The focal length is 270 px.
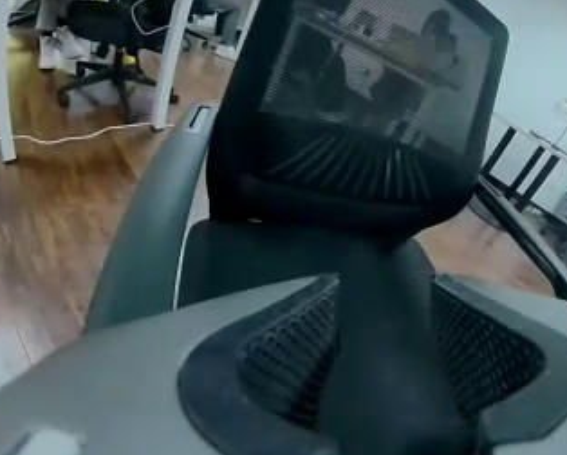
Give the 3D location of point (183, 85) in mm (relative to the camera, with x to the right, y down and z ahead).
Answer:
(-750, -927, 1794)

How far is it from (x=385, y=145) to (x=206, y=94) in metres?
1.74

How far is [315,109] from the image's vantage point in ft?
1.17

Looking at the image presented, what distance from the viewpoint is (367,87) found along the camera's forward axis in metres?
0.36

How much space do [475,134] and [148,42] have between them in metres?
1.50

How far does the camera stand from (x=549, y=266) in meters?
0.31

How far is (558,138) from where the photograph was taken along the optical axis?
54.89 inches

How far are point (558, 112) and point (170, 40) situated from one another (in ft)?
8.19

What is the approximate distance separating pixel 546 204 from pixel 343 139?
3128mm

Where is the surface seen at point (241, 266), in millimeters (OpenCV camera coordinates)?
(-64, 58, 439)

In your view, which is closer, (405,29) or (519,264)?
(405,29)

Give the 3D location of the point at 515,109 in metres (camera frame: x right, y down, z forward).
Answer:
(2.223, -1.068, 1.844)

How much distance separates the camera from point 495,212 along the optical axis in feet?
1.33

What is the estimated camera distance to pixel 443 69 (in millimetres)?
356

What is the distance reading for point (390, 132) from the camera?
0.40 meters

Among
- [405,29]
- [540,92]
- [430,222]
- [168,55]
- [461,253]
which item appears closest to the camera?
[405,29]

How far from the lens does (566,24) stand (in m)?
1.13

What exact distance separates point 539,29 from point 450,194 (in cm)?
276.9

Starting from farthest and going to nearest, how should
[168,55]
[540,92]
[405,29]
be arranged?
[540,92]
[168,55]
[405,29]

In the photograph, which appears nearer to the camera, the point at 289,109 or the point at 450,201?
the point at 289,109

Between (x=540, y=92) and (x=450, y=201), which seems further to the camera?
(x=540, y=92)

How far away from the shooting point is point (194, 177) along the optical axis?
257mm

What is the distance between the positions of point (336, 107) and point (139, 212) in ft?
0.93
